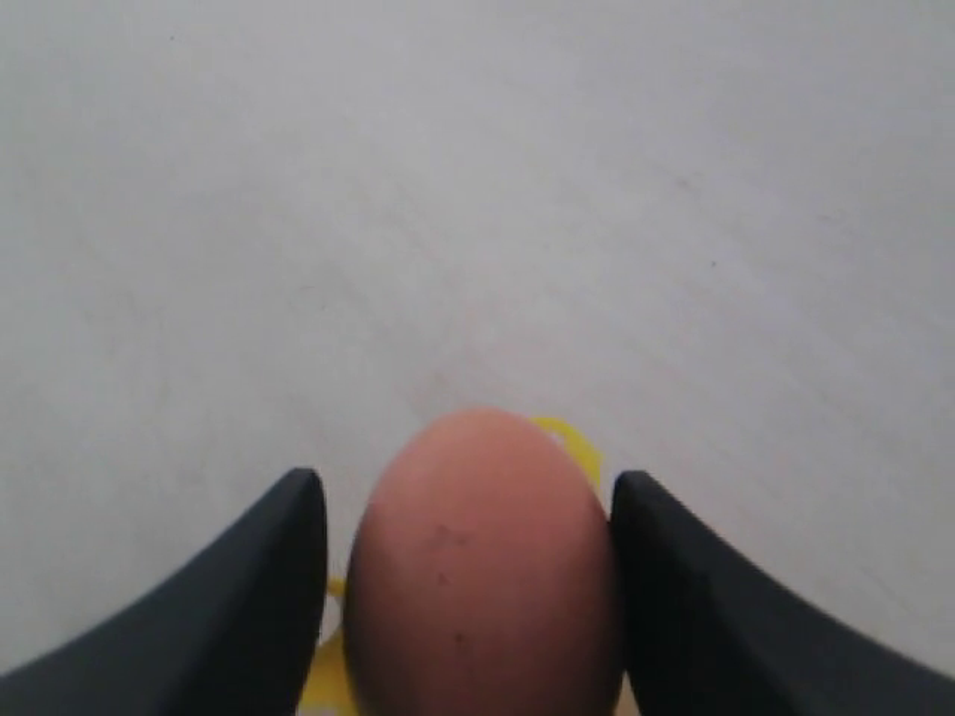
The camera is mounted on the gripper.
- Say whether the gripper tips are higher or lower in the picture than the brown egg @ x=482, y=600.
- higher
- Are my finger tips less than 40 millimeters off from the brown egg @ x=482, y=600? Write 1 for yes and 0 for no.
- 1
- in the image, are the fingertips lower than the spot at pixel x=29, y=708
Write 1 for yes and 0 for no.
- 0
